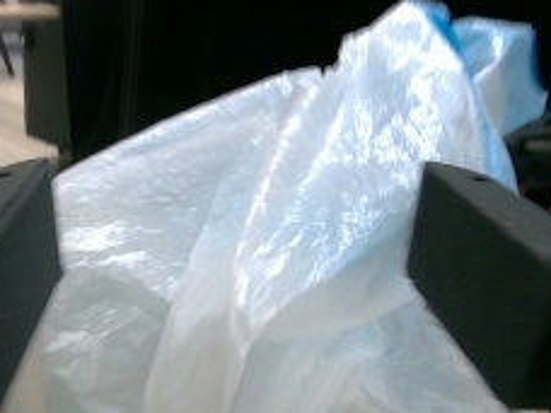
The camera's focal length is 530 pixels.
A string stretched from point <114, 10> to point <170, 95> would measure 12.8 inches.
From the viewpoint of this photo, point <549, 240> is 3.2 inches away.
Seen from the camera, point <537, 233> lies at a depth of 3.3 inches.
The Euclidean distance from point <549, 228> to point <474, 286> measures 0.6 inches.
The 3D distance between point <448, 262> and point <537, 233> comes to 0.7 inches.
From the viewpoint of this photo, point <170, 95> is 67.7 inches away.
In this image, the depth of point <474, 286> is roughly 3.6 inches.
